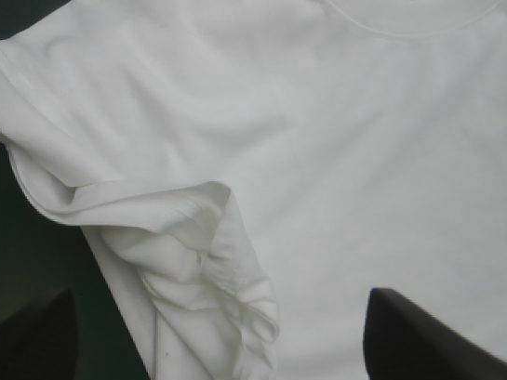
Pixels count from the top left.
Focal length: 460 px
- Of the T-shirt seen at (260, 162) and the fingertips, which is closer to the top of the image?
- the T-shirt seen at (260, 162)
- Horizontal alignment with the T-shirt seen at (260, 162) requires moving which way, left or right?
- right
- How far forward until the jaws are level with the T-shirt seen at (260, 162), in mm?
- 159mm
